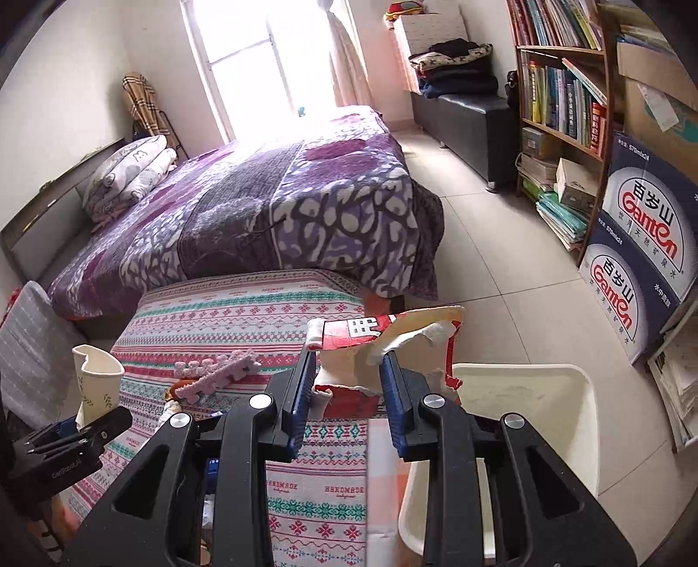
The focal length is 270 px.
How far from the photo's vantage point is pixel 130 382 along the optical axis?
35.9 cm

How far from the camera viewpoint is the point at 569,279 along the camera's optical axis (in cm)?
62.2

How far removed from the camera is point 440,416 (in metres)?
0.07

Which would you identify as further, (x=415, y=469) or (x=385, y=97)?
(x=385, y=97)

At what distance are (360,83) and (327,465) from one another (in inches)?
95.43

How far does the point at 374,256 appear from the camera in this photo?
1.570 ft

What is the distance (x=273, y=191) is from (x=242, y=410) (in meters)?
0.57

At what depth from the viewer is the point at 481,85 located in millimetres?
1129

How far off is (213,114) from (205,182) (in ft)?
5.96

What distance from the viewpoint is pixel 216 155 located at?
4.604ft

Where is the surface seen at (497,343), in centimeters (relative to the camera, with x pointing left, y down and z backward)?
(-35.3, 13.9, -56.2)

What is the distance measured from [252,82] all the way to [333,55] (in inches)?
31.66

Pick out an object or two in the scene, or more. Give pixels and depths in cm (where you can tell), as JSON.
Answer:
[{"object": "bookshelf", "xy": [563, 87]}, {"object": "white trash bin", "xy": [523, 387], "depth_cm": 27.9}, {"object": "purple bed", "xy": [283, 206], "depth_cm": 50.3}]

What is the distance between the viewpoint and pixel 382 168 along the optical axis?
525 millimetres

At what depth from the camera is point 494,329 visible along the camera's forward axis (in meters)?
0.59

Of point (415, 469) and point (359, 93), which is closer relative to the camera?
point (415, 469)

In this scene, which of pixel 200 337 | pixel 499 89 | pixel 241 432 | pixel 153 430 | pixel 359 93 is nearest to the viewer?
pixel 241 432

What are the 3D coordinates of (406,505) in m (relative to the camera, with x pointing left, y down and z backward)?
(-0.054, 0.210, -0.188)
